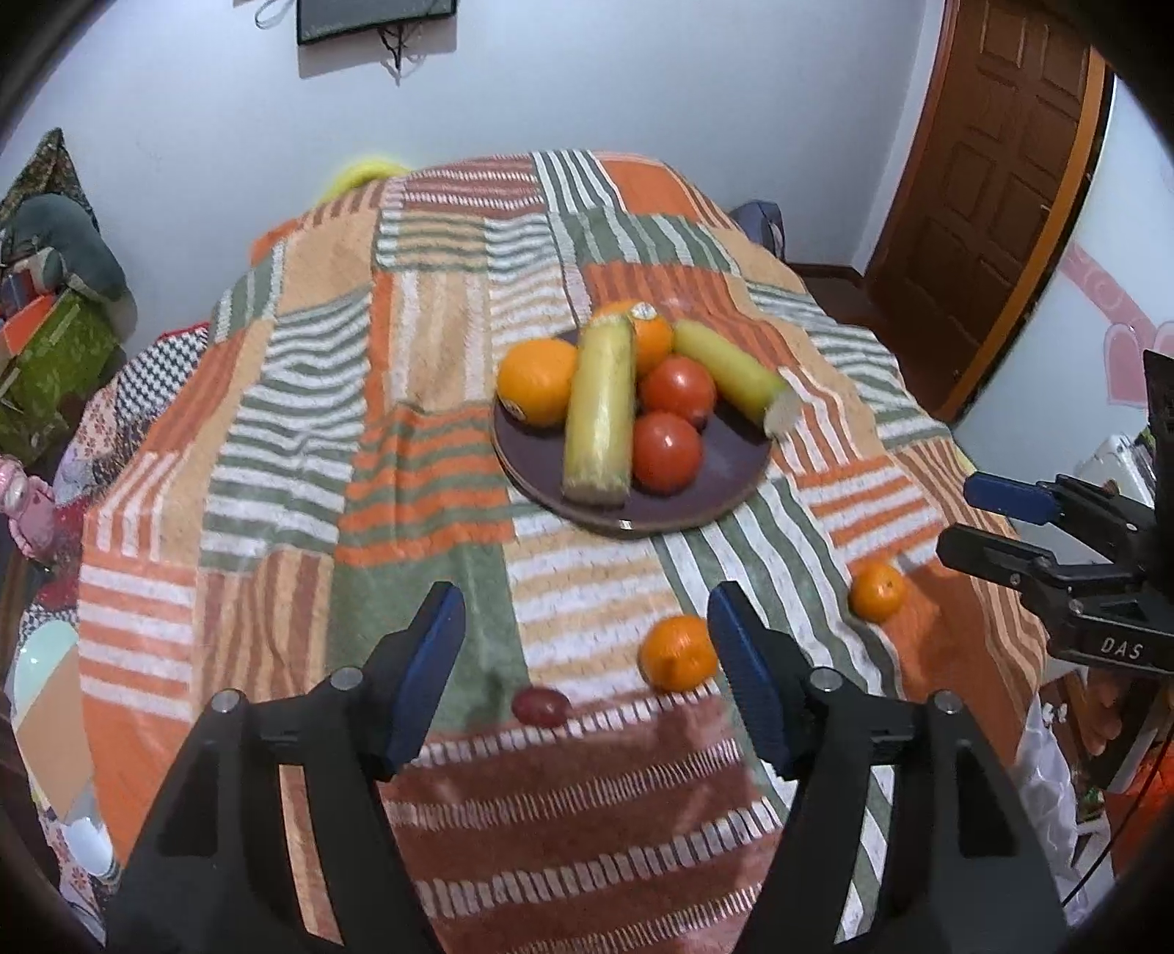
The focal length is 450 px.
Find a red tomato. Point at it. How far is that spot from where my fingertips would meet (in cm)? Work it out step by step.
Where the fingertips would meet: at (588, 591), depth ≈ 13.1 cm
Red tomato: at (666, 445), depth ≈ 25.1 cm
Forward = object depth − fingertip depth = 25.1 − 13.1 = 12.0 cm
Right of the fingertips ≈ 4.4 cm
Down from the fingertips ≈ -5.0 cm
Total distance = √(forward² + right² + down²) = √(12.0² + 4.4² + (-5.0)²) = 13.7 cm
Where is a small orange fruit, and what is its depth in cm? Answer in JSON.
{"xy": [878, 588], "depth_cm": 20.6}
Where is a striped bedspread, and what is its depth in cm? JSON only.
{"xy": [283, 514], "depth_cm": 22.7}
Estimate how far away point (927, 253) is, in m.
1.377
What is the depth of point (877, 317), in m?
1.697
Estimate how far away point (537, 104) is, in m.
0.927
